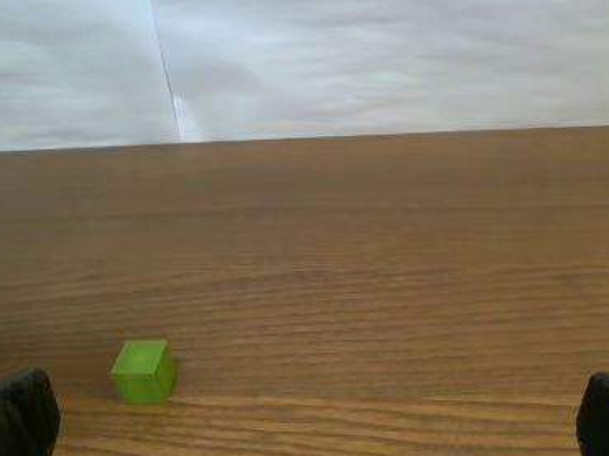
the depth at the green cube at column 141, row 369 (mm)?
309 mm.

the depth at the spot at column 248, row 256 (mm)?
443 mm.

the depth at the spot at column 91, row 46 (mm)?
610 mm.

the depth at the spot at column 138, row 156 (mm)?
640 mm.

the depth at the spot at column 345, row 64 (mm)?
591 mm.

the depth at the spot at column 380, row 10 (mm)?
557 mm.

